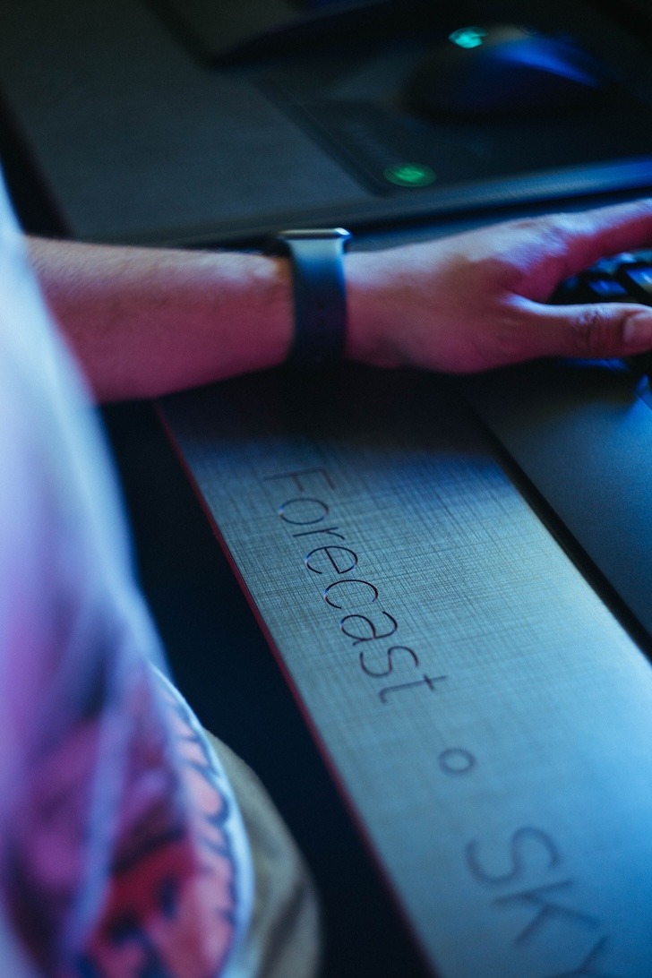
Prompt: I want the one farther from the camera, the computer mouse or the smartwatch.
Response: The computer mouse.

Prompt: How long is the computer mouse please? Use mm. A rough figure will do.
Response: 112mm.

